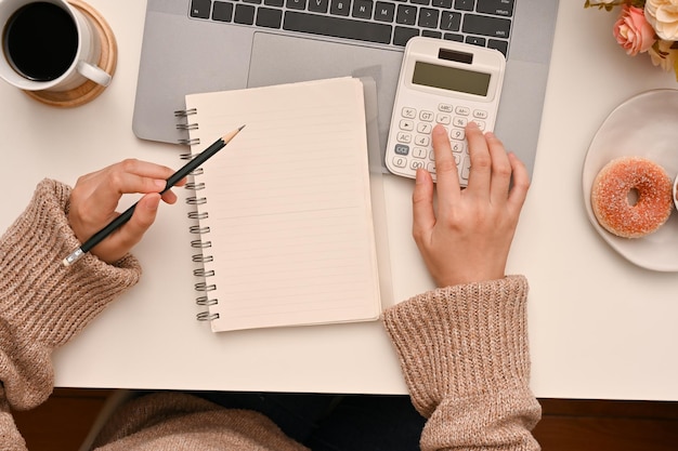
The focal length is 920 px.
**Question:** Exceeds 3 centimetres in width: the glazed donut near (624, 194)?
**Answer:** Yep.

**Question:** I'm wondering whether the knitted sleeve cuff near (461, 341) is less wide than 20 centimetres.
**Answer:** Yep.

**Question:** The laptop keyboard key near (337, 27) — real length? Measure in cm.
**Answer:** 9.3 centimetres.

